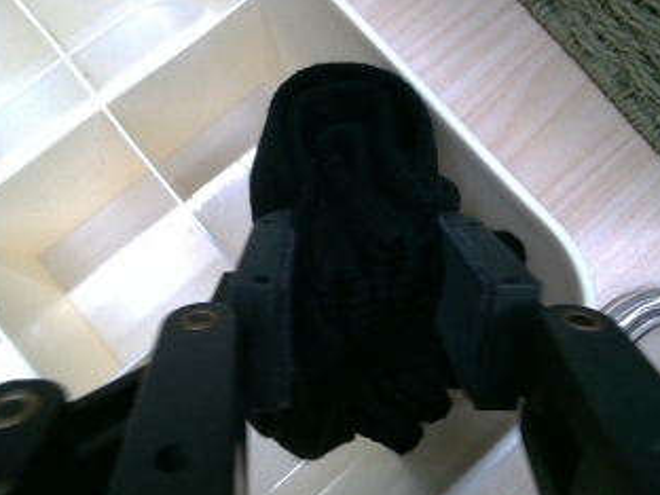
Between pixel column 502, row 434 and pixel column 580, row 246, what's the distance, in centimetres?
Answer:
11.4
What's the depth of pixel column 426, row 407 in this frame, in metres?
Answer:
0.092
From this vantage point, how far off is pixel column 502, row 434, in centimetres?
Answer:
8.9
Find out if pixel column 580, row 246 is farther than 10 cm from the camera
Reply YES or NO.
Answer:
YES
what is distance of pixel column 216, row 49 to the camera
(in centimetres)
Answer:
14.5
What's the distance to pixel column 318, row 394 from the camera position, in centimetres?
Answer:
8.8
